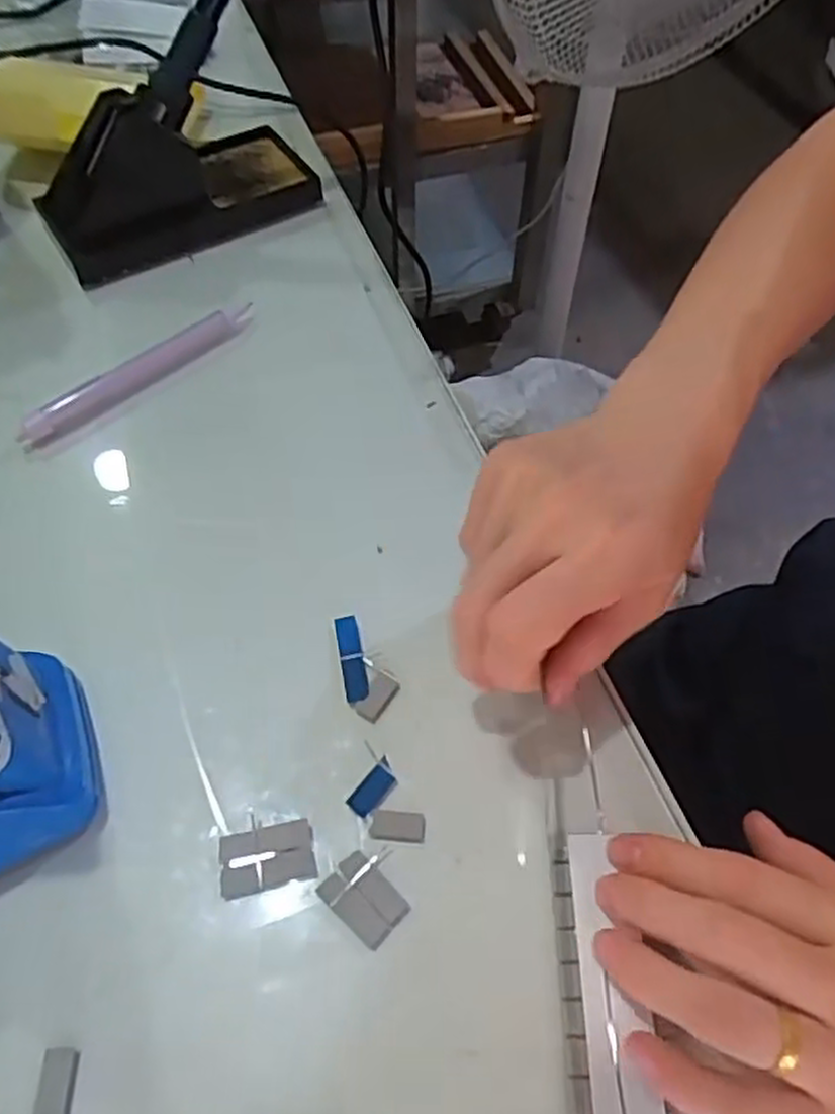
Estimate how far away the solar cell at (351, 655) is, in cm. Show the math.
Edges: (344, 616), (359, 702)
Actual span ~ 3.6 cm
Span in the image = sqrt((359 - 344)**2 + (702 - 616)**2) = 87 px
Focal length ~ 780 px
Distance = focal length * actual span / span in the image = 780 * 3.6 / 87 = 32.3 cm
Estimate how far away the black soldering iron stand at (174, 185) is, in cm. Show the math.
Edges: (47, 228), (285, 140)
Actual span ~ 15.2 cm
Span in the image = sqrt((285 - 47)**2 + (228 - 140)**2) = 254 px
Distance = focal length * actual span / span in the image = 780 * 15.2 / 254 = 46.7 cm
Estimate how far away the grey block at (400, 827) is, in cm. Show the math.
Edges: (369, 823), (425, 829)
Actual span ~ 2.0 cm
Span in the image = sqrt((425 - 369)**2 + (829 - 823)**2) = 56 px
Distance = focal length * actual span / span in the image = 780 * 2.0 / 56 = 27.9 cm
